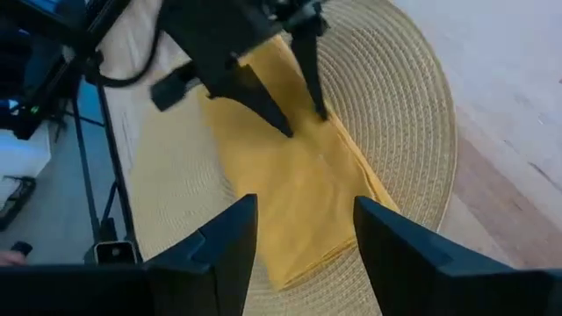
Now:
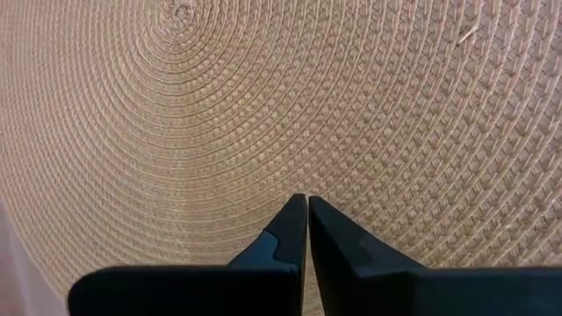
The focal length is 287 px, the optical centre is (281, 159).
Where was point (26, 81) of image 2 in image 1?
[201, 195]
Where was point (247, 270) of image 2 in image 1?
on the gripper
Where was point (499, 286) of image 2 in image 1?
on the gripper
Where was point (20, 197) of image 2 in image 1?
hidden
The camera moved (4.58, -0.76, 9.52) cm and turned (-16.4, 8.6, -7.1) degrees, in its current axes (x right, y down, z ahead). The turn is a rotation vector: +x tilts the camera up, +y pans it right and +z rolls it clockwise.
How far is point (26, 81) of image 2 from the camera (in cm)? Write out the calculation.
Match in image 1: (201, 195)
Lens distortion: small
With the camera's turn undone = (201, 195) rotated by (16.4, -8.6, 7.1) degrees = (152, 98)
Shift in x = 152 - 26 = 126 px
Pixels from centre = 152 - 281 = -129 px
Depth = (focal length × move right - pixels from centre × move ahead) / shift = (287 × 4.58 - (-129) × 9.52) / 126 = (1314.46 - (-1228.08)) / 126 = 2542.54 / 126 = 20.2 cm
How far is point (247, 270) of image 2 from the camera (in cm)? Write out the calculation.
Match in image 1: it moves with the camera, so can't triangulate
Depth by eye ≈ 3.4 cm
